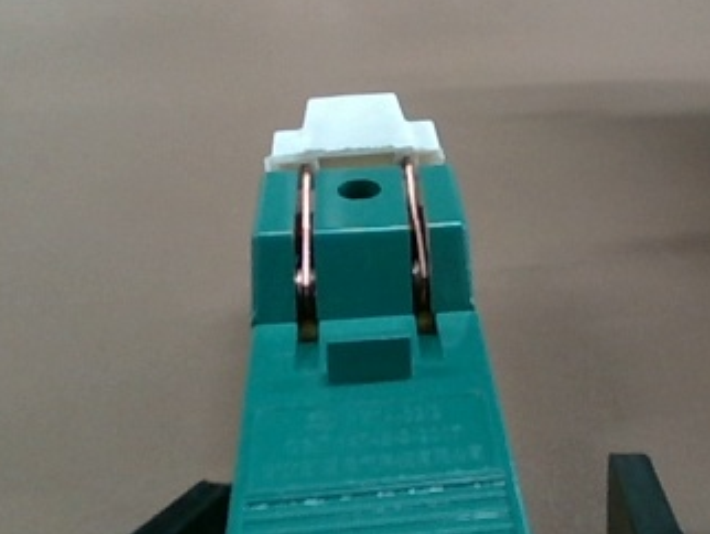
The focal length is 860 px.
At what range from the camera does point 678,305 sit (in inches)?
8.28

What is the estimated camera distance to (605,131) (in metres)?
0.299

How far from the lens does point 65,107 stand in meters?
0.332

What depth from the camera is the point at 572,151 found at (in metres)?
0.286

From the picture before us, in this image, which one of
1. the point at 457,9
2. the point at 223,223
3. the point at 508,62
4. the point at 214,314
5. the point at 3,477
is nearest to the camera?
the point at 3,477

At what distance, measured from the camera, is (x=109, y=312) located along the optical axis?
22.1cm

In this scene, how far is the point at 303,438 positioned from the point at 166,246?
0.124m

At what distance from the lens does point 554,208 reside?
10.01 inches

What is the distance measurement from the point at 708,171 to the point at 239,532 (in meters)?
0.210

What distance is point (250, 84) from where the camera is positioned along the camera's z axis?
346 mm

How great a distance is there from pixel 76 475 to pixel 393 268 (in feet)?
0.244

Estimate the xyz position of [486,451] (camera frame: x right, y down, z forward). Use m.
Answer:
(0.020, 0.027, 0.128)

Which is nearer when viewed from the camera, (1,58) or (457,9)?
(1,58)

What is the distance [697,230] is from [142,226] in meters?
0.161

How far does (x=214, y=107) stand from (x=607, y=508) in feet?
0.733

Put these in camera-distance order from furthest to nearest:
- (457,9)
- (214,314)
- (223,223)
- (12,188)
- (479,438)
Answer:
1. (457,9)
2. (12,188)
3. (223,223)
4. (214,314)
5. (479,438)

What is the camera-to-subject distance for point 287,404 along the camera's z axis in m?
0.140

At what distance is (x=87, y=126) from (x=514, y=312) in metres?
0.180

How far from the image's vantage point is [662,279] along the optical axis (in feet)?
0.721

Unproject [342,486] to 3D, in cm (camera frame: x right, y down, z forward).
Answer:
(-0.1, 3.1, 12.5)

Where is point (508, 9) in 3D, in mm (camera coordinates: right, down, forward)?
(79, -132, 424)

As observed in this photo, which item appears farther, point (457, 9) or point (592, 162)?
point (457, 9)

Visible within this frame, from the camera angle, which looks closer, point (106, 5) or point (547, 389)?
point (547, 389)
